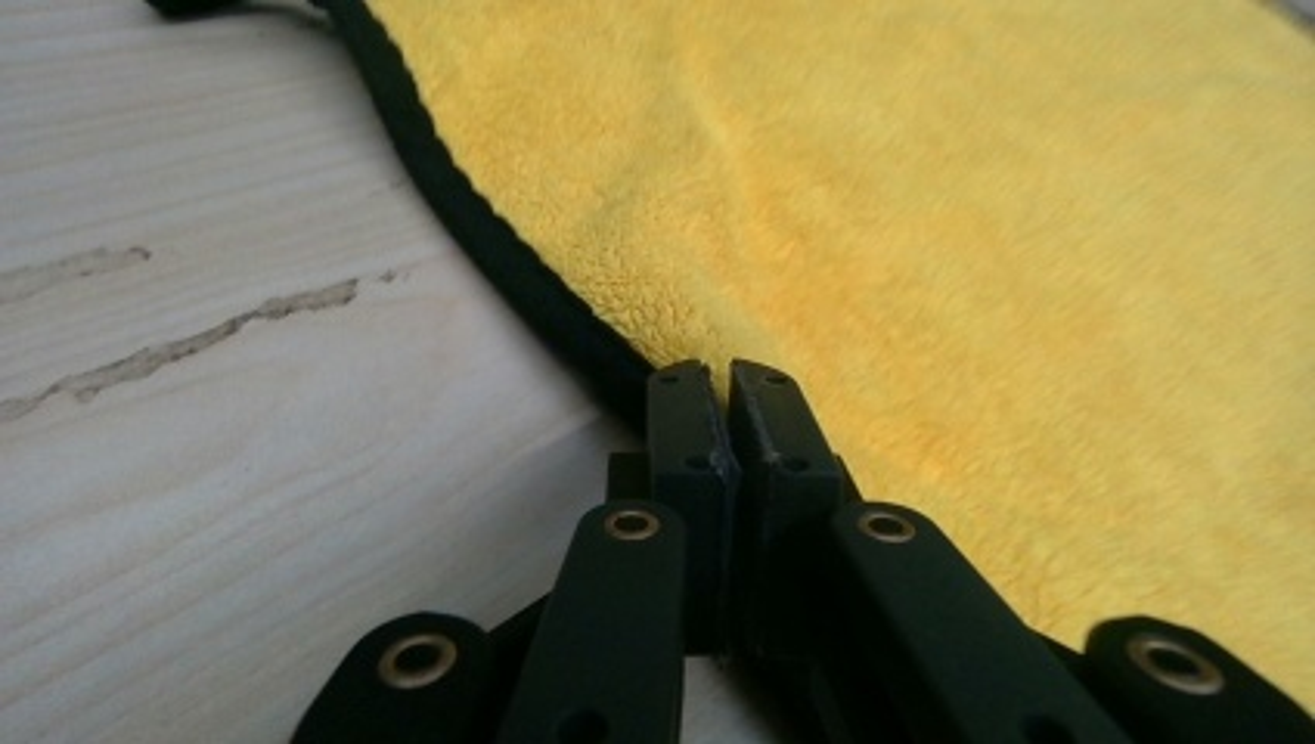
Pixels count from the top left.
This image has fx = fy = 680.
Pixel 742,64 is 0 mm above the table.
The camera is 112 mm above the table.
